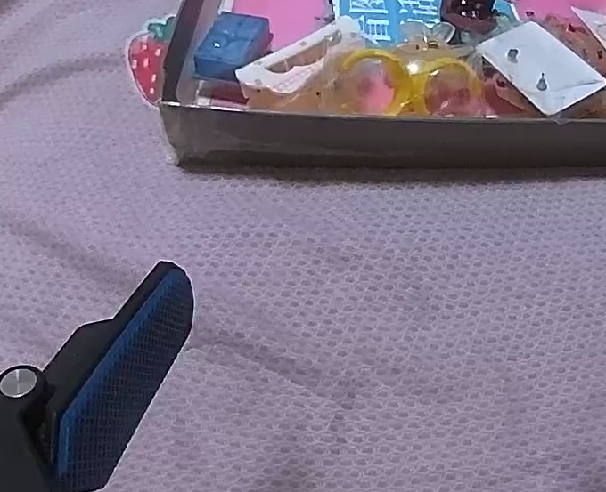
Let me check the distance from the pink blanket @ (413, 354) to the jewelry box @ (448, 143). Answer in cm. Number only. 9.7
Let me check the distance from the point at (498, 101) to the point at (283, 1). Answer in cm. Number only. 16.2
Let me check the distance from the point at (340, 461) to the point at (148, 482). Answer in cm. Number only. 7.2
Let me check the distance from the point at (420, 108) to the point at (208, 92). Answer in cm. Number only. 11.2
